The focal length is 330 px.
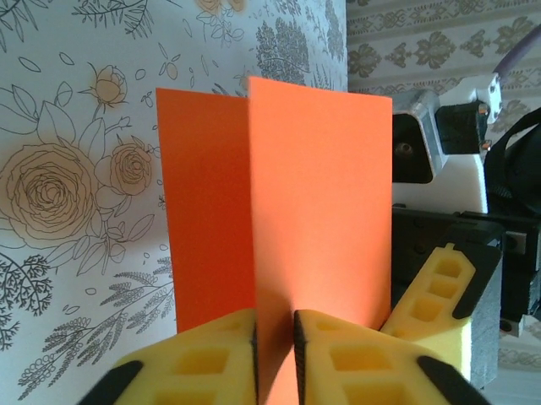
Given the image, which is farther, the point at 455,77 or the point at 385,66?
the point at 385,66

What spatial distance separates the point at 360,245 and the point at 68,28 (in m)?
0.145

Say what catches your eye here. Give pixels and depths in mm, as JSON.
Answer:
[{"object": "orange paper", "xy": [321, 194], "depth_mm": 98}]

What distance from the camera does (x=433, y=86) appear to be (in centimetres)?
63.6

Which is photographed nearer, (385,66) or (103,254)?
(103,254)

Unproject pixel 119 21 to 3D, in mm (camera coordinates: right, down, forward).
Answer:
(-74, -87, 156)

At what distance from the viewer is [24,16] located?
0.119m

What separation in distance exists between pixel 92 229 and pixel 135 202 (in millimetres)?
27

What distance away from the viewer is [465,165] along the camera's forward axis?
6.33 inches

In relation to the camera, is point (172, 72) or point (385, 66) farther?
point (385, 66)

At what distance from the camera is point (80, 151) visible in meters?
0.139

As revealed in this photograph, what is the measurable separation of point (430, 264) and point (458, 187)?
0.054 metres

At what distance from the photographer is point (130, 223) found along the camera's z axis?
16.5cm

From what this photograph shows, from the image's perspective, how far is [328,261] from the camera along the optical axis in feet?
0.338

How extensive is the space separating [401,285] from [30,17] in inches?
8.37

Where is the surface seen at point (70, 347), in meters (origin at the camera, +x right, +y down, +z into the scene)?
(-0.085, 0.061, 0.137)

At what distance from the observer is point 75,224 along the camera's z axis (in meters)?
0.138

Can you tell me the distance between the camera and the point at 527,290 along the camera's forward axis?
0.494 ft
